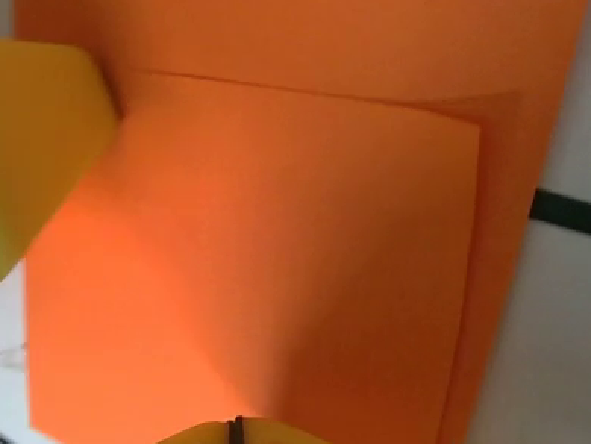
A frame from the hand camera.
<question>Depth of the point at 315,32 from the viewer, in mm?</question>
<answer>around 84 mm</answer>
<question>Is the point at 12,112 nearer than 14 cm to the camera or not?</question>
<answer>yes</answer>
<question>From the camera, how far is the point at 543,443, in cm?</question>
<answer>around 9 cm</answer>
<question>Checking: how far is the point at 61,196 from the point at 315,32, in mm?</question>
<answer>around 44 mm</answer>
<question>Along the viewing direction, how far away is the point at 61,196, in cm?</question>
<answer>around 9 cm</answer>
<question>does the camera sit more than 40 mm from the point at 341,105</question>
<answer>yes</answer>
